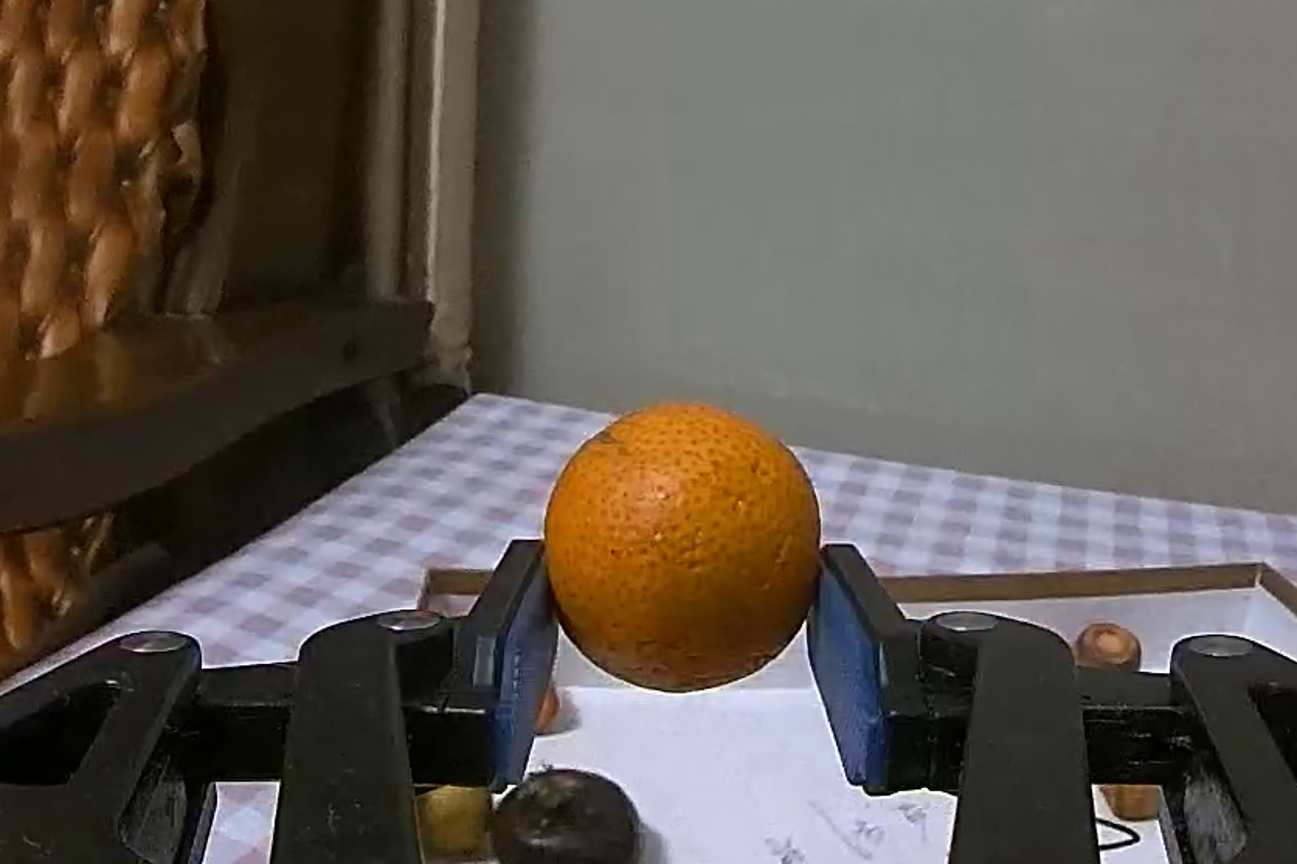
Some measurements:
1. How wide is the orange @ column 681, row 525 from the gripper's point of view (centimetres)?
3.3 cm.
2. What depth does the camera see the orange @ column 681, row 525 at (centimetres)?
13.3 cm.
